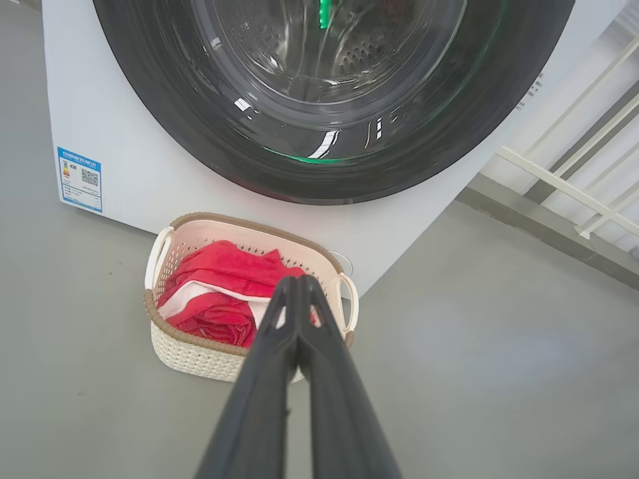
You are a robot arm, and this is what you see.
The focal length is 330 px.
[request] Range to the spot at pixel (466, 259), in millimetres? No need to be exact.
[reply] 1049 millimeters
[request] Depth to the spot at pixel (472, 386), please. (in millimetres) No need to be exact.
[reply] 699 millimeters
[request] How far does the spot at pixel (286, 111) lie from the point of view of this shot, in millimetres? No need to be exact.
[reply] 439 millimeters
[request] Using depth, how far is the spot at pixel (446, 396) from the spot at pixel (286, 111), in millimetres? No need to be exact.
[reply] 599 millimeters
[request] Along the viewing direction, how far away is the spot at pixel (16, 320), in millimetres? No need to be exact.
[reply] 406 millimeters
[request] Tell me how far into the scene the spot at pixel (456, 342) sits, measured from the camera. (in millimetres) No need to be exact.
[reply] 766 millimeters
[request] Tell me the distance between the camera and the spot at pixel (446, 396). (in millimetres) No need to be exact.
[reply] 646 millimeters
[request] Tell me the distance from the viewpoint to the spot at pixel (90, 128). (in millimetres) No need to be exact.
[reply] 441 millimeters
